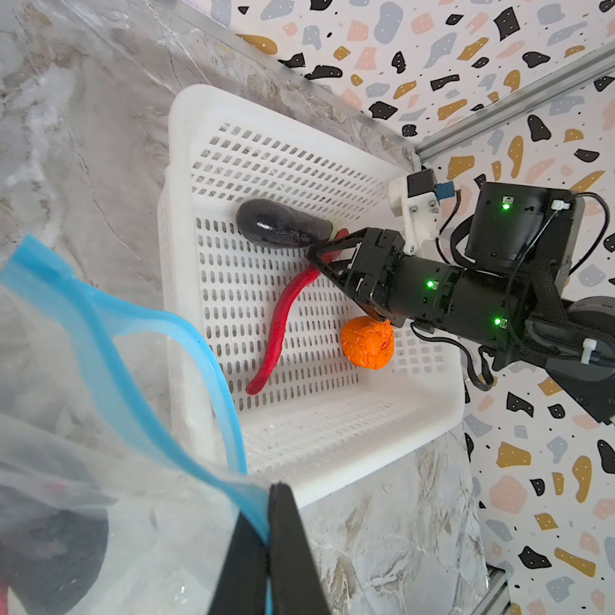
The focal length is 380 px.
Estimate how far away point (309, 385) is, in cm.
42.0
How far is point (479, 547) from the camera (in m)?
0.615
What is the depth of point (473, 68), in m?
0.581
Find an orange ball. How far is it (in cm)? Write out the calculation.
Position in the image: (367, 335)
Endpoints: (342, 342), (394, 342)
Apparent size = 394 - 342 = 52 px
Actual size ≈ 5.8 cm
Distance = focal length × actual size / apparent size = 380 × 5.8 / 52 = 42.4 cm
